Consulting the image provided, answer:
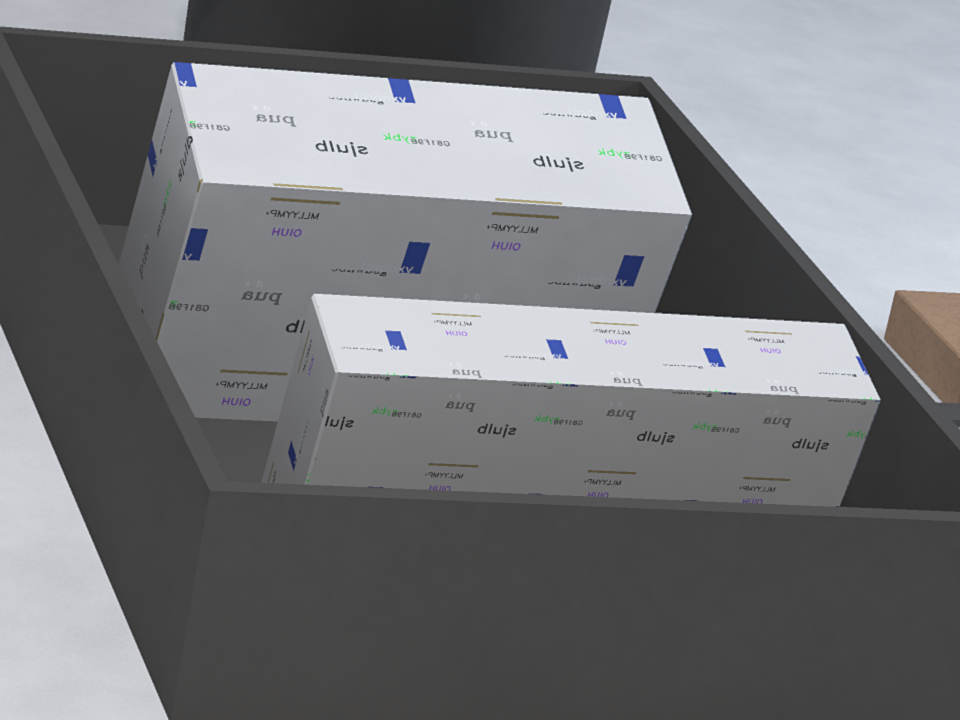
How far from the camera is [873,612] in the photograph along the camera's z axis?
1234mm

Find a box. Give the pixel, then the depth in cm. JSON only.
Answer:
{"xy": [382, 211], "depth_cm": 133.0}

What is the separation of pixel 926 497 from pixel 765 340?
0.256ft

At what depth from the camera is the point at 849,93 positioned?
1839mm

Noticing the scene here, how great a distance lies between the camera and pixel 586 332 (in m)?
1.253

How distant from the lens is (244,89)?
1348mm

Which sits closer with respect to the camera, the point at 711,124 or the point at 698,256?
the point at 698,256

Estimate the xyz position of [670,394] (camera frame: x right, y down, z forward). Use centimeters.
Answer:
(5.8, 1.0, 124.1)

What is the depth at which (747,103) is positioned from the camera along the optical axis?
1.800 m

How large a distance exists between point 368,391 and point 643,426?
9.0 centimetres

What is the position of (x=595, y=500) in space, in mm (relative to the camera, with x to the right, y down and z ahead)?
(34, 41, 1195)

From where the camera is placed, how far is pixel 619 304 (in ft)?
4.532

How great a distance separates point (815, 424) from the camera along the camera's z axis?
126.2 cm

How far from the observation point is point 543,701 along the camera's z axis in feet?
3.984

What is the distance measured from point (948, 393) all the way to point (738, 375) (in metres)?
0.274

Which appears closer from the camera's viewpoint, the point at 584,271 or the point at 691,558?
the point at 691,558

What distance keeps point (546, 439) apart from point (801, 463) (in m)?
0.085
